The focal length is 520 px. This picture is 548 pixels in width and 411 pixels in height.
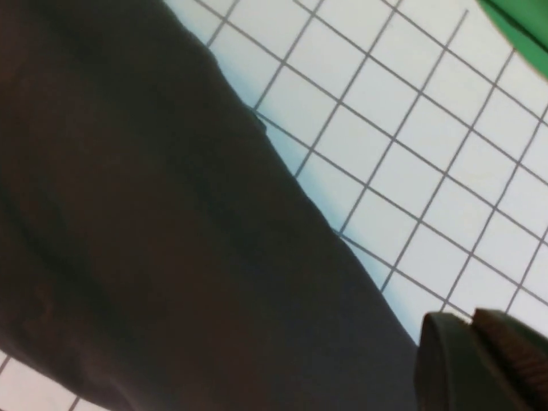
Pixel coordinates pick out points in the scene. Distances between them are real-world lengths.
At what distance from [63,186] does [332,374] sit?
0.646ft

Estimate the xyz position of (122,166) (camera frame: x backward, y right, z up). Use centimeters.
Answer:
(-29.8, -8.7, 2.2)

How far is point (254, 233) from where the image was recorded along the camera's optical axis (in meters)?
0.317

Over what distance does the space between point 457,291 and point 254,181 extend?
17.0cm

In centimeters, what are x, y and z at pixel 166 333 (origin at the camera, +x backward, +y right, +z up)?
(-30.4, -6.3, -7.5)

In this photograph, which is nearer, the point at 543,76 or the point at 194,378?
the point at 194,378

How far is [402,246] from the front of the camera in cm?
36.3

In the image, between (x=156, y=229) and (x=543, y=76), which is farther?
(x=543, y=76)

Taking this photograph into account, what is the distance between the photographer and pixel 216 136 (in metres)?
0.318

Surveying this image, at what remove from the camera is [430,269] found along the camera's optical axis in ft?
1.202

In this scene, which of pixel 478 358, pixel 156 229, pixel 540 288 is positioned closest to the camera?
pixel 478 358

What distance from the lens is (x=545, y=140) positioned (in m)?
0.387

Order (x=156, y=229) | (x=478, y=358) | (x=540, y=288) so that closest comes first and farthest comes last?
(x=478, y=358) → (x=156, y=229) → (x=540, y=288)

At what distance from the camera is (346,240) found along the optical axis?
0.355m

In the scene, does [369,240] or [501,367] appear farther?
[369,240]

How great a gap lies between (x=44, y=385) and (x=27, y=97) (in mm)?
170

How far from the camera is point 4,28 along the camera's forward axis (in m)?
0.293

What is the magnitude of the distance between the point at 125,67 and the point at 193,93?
4.2 centimetres

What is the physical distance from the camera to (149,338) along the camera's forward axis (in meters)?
0.302

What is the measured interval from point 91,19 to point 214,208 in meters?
0.132

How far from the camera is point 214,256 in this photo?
307 millimetres

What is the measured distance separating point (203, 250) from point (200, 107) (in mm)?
88

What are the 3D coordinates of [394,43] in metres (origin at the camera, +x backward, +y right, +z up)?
(-0.360, 0.083, 0.112)
